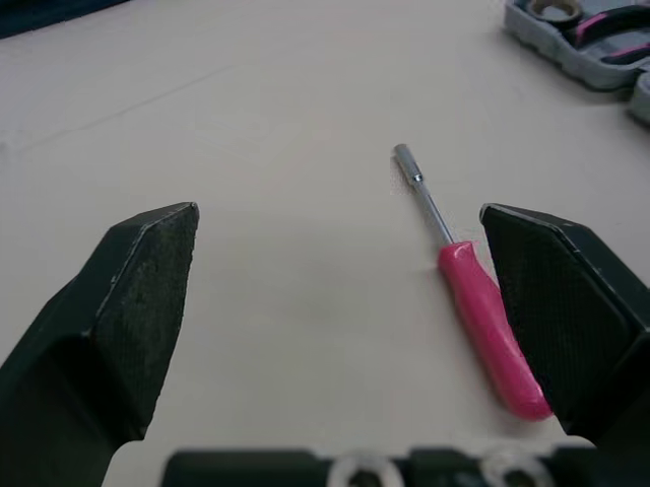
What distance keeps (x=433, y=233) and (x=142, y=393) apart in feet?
0.621

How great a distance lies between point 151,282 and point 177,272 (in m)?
0.014

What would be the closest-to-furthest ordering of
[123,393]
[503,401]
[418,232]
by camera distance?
[123,393] → [503,401] → [418,232]

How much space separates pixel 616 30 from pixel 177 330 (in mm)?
393

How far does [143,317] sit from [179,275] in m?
0.019

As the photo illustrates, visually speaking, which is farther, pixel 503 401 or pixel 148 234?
pixel 503 401

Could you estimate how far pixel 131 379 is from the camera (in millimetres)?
62

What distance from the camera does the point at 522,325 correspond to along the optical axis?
8.1cm

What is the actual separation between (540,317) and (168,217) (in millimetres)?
74

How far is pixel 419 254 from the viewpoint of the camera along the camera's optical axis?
22.1cm

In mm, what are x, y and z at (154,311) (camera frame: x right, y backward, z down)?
(-30, -71, 13)

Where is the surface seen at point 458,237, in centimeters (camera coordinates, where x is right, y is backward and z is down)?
(7.5, -22.4, -0.1)

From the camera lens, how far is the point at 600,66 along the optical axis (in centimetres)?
28.5

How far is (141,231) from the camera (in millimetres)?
69

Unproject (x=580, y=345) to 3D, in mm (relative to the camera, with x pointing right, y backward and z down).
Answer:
(41, -64, 17)

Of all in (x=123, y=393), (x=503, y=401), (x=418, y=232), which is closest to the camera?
(x=123, y=393)

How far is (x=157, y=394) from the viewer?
0.237 feet

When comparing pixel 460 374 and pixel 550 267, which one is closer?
pixel 550 267

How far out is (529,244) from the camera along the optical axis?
0.078 meters

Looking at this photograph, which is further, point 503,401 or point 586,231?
point 503,401

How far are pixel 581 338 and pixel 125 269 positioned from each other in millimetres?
73

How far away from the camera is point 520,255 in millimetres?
82

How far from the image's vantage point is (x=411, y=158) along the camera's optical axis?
0.269 meters
